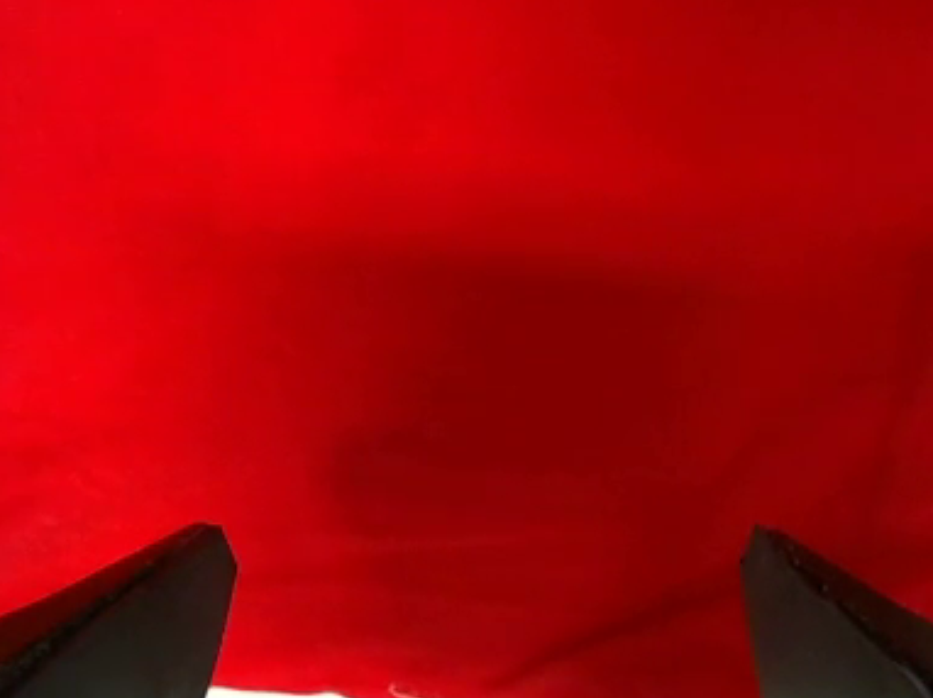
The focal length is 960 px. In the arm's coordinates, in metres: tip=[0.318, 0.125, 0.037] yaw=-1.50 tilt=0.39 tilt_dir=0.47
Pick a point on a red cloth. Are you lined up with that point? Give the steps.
Red cloth: at (484, 225)
Spot straight below the gripper: (514, 461)
Error right in the image ≈ -0.005 m
Error up in the image ≈ 0.043 m
Image right, in the arm's axes = (cos(yaw), sin(yaw)) = (cos(-1.50), sin(-1.50)) = (0.071, -0.997)
Image up, in the arm's axes = (-sin(yaw), cos(yaw)) = (0.997, 0.071)
Move = error right × image right + error up × image up = -0.005 × (0.071, -0.997) + 0.043 × (0.997, 0.071) = (0.043, 0.008) m
Target = tip + move = (0.318, 0.125) + (0.043, 0.008) = (0.361, 0.133) m
Length of the move = √(0.043² + 0.008²) = 0.044 m
Lined up (within 0.02 m)? 0.044 ≥ 0.02, so no
